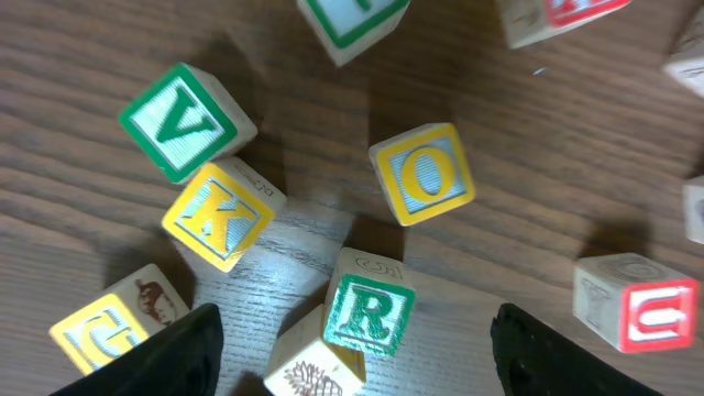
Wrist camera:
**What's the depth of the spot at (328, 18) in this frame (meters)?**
0.116 meters.

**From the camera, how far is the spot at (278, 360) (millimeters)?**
145 millimeters.

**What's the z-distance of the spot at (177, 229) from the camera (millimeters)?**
126 millimeters.

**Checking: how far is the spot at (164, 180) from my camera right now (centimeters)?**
15.2 centimeters.

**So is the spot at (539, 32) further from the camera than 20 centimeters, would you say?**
No.

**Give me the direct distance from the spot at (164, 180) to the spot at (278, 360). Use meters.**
0.089 meters.

